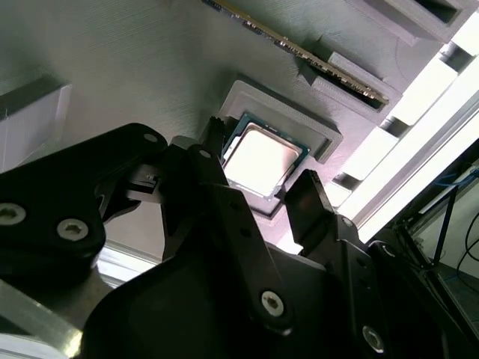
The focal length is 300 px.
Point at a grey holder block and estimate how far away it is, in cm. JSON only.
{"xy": [251, 97], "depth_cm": 13.1}
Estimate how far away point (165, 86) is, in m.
0.14
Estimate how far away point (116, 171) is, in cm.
8.6
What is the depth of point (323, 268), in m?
0.09
